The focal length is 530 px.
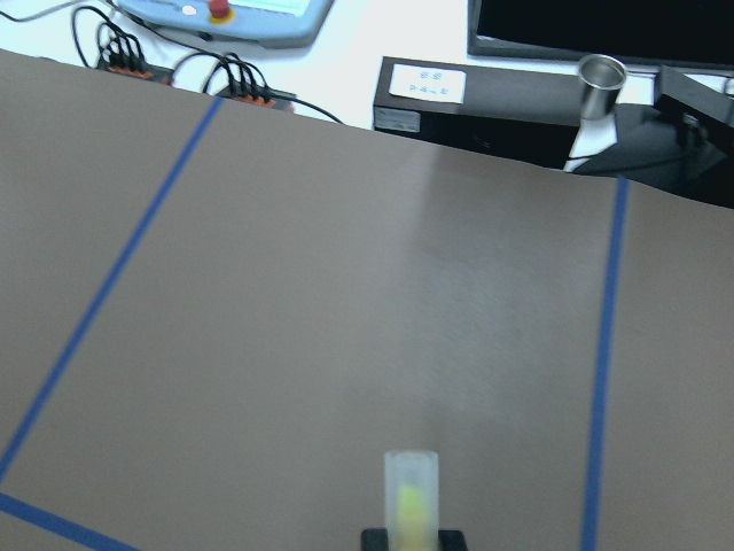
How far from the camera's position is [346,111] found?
2.221ft

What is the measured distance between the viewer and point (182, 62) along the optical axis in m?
0.713

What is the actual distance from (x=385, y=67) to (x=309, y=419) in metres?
0.419

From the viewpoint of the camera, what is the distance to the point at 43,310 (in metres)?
0.443

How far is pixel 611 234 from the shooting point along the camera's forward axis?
45.8 cm

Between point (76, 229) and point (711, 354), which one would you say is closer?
point (711, 354)

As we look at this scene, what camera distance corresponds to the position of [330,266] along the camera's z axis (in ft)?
1.488

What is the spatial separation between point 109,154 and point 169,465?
0.314 m

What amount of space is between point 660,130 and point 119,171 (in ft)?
1.886

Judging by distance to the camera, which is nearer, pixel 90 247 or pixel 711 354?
pixel 711 354

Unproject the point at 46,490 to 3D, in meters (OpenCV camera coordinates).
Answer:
(-0.228, 0.154, 0.374)

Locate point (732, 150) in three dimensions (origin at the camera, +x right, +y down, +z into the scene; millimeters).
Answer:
(341, -115, 492)

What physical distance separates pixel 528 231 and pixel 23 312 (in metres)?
0.435

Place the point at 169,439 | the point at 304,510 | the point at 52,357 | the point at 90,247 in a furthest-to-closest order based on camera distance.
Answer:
the point at 90,247 > the point at 52,357 > the point at 169,439 > the point at 304,510

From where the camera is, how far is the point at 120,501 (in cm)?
36.9

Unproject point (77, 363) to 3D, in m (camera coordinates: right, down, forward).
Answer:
(-0.230, 0.071, 0.419)

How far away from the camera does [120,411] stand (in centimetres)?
39.9

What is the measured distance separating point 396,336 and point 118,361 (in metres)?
0.221

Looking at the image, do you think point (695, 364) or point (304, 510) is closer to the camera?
point (304, 510)

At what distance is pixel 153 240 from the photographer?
47.3 centimetres

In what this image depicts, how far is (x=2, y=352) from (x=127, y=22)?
563 mm

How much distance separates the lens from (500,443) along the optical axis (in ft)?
1.240

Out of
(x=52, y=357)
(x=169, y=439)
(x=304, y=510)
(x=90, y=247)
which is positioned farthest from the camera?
(x=90, y=247)
